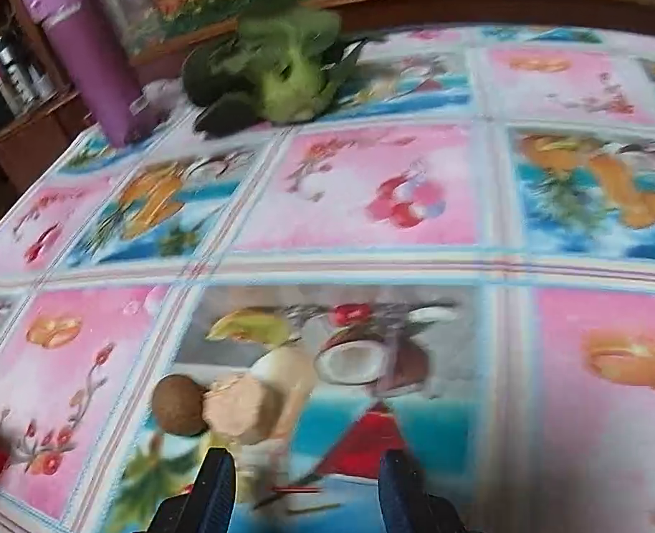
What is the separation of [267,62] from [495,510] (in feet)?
0.977

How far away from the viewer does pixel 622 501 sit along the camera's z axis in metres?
0.095

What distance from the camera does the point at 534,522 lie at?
9.9 cm

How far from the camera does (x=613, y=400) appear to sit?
0.119 metres

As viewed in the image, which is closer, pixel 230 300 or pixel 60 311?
pixel 230 300

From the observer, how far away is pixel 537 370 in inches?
5.30

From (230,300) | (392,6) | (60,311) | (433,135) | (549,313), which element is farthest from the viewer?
(392,6)

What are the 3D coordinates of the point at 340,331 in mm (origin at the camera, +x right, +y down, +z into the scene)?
(5, 25, 167)

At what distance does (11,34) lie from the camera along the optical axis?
1.224 meters

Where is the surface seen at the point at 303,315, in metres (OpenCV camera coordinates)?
(-0.010, 0.020, 0.177)

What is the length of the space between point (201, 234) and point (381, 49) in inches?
11.33

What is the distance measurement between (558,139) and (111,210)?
315 millimetres

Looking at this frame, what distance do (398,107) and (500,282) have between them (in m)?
0.192

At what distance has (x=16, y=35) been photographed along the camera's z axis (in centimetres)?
123.7

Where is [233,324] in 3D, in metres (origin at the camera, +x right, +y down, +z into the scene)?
(-0.040, 0.024, 0.183)

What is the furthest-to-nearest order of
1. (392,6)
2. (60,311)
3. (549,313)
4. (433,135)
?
(392,6) → (433,135) → (60,311) → (549,313)

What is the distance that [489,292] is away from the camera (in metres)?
0.164

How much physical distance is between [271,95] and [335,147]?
67 mm

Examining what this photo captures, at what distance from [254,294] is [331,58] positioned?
0.725 ft

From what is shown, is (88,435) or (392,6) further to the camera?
(392,6)

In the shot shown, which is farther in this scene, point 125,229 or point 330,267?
point 125,229

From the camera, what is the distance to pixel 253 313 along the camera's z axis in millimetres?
185

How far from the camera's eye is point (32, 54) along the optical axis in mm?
1303
